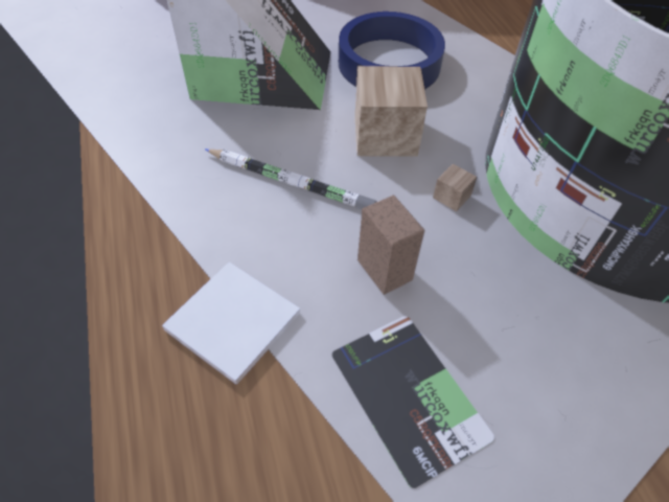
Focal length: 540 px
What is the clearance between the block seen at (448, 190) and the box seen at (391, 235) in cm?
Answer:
5.8
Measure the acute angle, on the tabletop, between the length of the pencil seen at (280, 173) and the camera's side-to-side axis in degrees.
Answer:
24
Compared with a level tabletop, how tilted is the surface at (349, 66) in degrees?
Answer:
90
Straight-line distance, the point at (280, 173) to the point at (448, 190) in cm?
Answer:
12.0
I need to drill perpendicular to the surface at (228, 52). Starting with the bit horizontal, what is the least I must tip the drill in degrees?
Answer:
0
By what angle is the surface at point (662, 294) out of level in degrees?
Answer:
89
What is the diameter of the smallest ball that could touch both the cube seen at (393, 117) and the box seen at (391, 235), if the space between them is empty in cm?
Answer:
8.8
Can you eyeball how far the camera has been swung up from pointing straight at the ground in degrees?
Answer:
37
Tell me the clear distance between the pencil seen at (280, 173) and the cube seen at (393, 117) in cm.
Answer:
4.2
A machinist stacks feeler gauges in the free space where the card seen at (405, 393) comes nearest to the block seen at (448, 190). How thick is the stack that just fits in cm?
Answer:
9.5
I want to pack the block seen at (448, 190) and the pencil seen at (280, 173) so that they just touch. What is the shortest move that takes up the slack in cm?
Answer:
4.2
